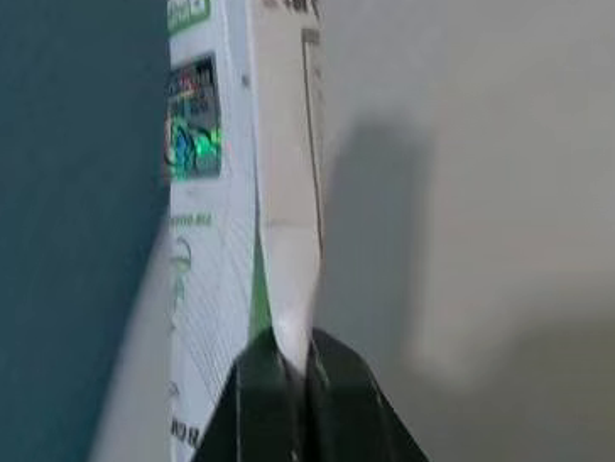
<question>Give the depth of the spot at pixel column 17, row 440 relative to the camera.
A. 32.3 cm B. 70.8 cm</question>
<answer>A.</answer>
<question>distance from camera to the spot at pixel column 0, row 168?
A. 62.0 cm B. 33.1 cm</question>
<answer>B.</answer>
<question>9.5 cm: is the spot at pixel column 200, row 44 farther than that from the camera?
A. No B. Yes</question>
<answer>B.</answer>
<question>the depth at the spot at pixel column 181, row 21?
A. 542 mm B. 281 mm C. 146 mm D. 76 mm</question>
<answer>C.</answer>
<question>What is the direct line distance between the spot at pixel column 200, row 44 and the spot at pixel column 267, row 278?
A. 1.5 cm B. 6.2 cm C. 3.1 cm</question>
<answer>B.</answer>
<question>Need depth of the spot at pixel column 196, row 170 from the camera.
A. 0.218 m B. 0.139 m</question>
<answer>B.</answer>
